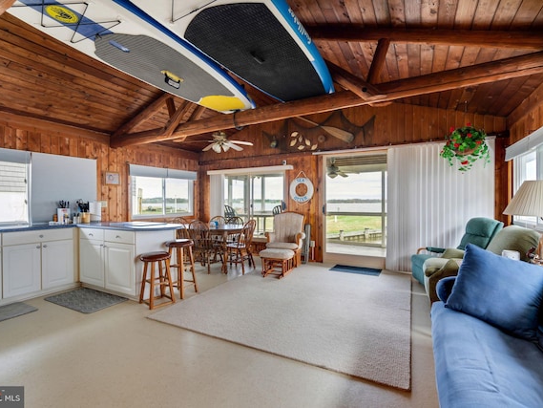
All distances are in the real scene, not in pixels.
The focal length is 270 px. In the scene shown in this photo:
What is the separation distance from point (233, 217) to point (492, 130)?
16.1 feet

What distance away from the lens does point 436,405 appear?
5.65 ft

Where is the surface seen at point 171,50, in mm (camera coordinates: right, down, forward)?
(-827, -1263, 2233)

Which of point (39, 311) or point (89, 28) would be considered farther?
point (39, 311)

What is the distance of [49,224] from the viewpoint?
3.91 m

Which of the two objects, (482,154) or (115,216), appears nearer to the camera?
(482,154)

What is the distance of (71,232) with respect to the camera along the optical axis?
3861 mm

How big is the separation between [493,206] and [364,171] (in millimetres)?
3603

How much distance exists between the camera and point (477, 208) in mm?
4283

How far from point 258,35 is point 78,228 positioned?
3.68 meters

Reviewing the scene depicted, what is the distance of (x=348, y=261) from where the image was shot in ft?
17.6

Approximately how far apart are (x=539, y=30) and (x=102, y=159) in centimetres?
593

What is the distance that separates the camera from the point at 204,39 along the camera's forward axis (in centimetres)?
208

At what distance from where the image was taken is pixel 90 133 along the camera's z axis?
15.5ft

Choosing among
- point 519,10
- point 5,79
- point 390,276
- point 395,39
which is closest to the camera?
point 519,10

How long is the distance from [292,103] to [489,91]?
2420 mm

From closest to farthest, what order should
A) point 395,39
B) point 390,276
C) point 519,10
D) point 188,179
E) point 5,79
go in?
point 519,10 → point 395,39 → point 5,79 → point 390,276 → point 188,179

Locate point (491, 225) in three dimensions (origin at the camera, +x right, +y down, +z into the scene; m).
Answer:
(2.83, 0.27, 3.62)

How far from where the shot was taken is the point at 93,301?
134 inches

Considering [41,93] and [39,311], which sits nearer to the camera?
[39,311]

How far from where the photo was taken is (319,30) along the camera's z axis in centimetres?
294

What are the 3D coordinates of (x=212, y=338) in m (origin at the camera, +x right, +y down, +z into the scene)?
(-0.55, 1.25, 2.52)

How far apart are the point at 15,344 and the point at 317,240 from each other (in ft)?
15.0
